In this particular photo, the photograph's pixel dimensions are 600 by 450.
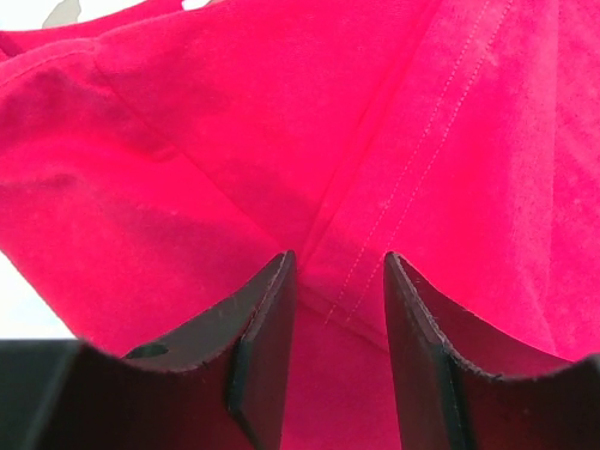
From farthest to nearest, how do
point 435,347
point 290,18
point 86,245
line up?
point 86,245 > point 290,18 > point 435,347

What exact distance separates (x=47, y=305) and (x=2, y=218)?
3.4 centimetres

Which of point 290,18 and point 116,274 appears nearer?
point 290,18

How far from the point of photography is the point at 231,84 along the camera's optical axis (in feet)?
0.51

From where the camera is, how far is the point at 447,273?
15.8 cm

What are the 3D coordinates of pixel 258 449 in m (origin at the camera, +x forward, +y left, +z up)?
(0.085, 0.007, -0.040)

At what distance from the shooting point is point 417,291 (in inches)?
4.19

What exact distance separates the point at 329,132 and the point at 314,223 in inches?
1.25

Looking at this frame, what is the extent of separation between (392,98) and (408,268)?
0.06 meters

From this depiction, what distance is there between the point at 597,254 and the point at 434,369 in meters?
0.13

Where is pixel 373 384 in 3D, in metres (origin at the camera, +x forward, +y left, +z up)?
(0.164, -0.026, -0.056)

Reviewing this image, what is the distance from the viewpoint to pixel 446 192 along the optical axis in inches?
6.21

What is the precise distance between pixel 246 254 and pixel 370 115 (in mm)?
64

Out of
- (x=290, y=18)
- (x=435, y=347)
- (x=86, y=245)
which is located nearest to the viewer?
(x=435, y=347)

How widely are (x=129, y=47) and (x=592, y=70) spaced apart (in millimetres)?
156

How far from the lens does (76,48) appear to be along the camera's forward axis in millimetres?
139

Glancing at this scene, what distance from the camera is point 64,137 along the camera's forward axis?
0.498 feet

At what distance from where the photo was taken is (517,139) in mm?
154

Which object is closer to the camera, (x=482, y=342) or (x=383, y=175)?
(x=482, y=342)

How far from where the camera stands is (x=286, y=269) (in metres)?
0.13

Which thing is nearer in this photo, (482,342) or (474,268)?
(482,342)

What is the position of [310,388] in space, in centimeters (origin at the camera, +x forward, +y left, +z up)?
(16.5, -0.4, -5.6)

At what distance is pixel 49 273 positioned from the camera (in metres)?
0.17
